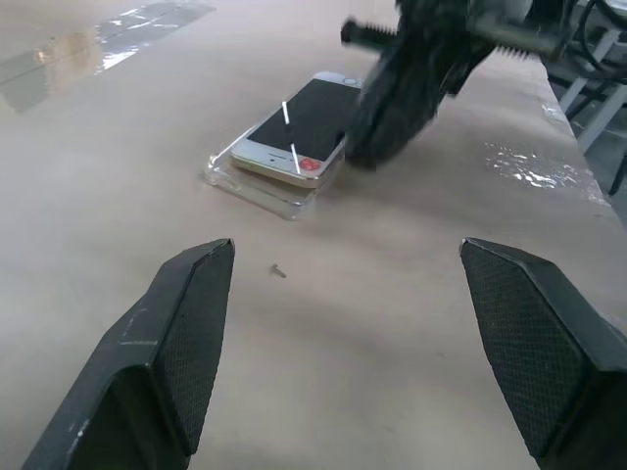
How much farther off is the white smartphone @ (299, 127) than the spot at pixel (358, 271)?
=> approx. 6.4 cm
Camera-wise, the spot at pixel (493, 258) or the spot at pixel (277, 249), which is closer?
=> the spot at pixel (493, 258)
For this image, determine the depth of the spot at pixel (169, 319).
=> approx. 6.4 cm
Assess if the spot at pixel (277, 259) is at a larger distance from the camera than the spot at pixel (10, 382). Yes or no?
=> yes
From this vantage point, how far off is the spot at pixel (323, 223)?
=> approx. 18.2 cm
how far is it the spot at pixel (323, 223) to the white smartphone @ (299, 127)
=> approx. 7.5 cm
